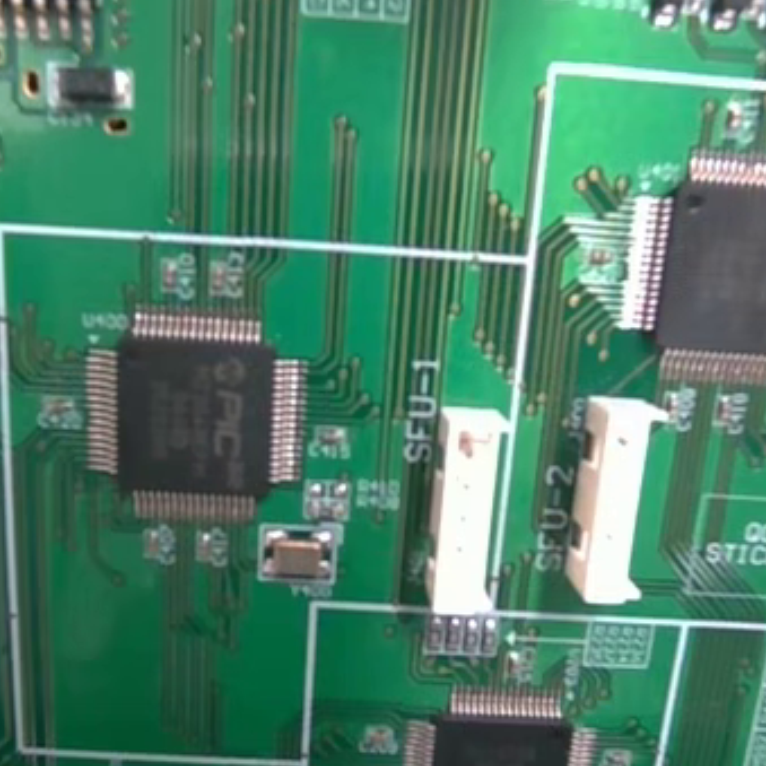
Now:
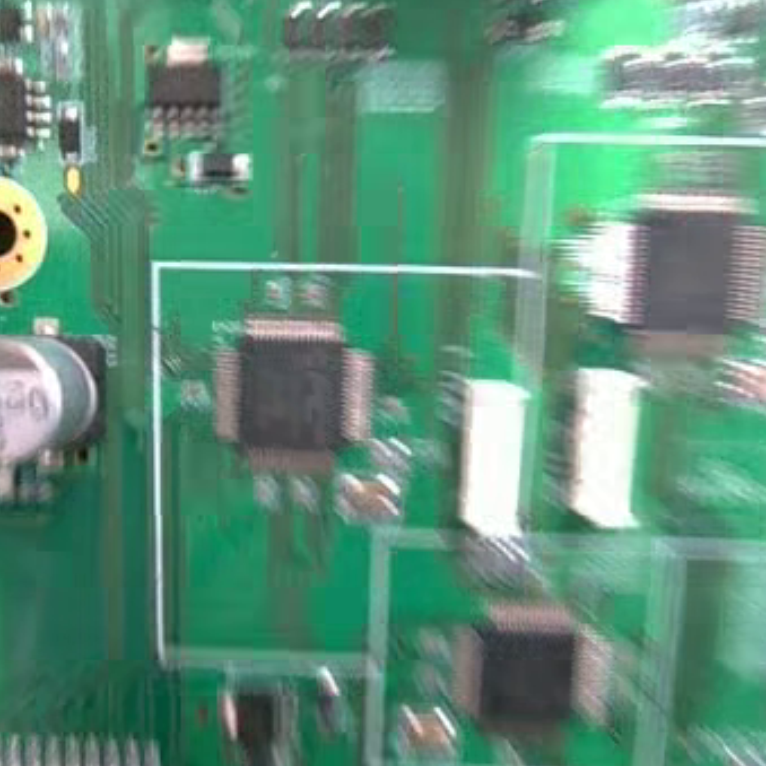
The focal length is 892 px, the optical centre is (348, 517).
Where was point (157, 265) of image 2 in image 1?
[0, 228]
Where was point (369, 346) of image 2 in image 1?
[302, 355]
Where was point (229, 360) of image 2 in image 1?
[108, 368]
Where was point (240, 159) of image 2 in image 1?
[120, 77]
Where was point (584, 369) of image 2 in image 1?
[589, 395]
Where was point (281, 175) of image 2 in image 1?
[178, 104]
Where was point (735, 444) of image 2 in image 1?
out of view
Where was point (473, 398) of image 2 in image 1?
[440, 429]
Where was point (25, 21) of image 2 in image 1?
out of view
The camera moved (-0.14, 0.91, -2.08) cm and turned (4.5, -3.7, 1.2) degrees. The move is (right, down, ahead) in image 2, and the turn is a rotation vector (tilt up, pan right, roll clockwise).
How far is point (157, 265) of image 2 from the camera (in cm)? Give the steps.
Match in image 1: (0, 228)
Lens distortion: small
With the camera's turn undone = (0, 228) rotated by (-4.5, 3.7, -1.2) degrees = (66, 316)
Parallax in x = 66 - 157 = -91 px
Pixels from centre = 66 - 348 = -282 px
Depth = (focal length * move right - pixels from centre * move ahead) / parallax = (892 * (-0.14) - (-282) * (-2.08)) / (-91) = (-124.88 - 586.56) / (-91) = -711.44 / (-91) = 7.8 cm
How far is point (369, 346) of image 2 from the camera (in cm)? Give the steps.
Match in image 1: (302, 355)
Lens distortion: small
With the camera's turn undone = (302, 355) rotated by (-4.5, 3.7, -1.2) degrees = (357, 427)
Parallax in y = 427 - 346 = 81 px
Pixels from centre = 427 - 517 = -90 px
Depth = (focal length * move down - pixels from centre * move ahead) / parallax = (892 * 0.91 - (-90) * (-2.08)) / 81 = (811.72 - 187.2) / 81 = 624.52 / 81 = 7.7 cm
